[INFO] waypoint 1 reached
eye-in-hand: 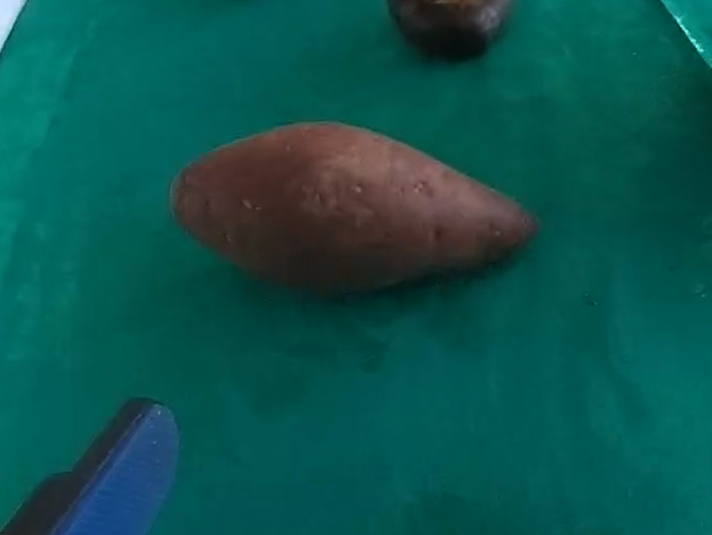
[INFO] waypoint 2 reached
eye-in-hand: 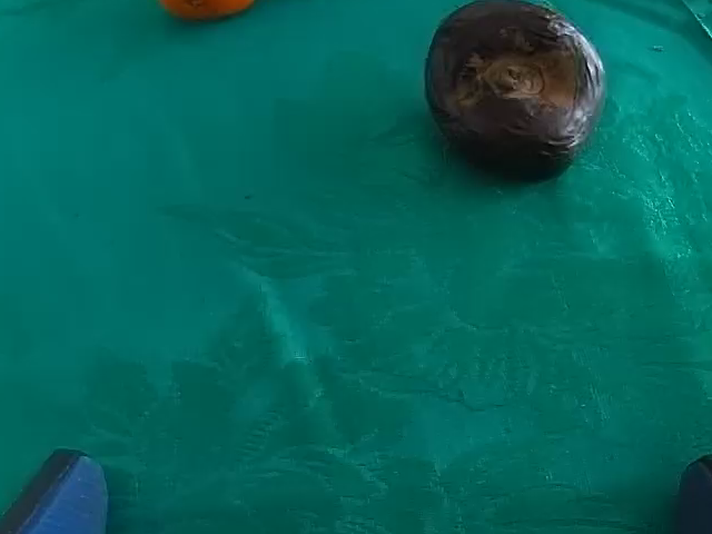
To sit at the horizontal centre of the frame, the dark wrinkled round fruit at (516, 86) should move left.
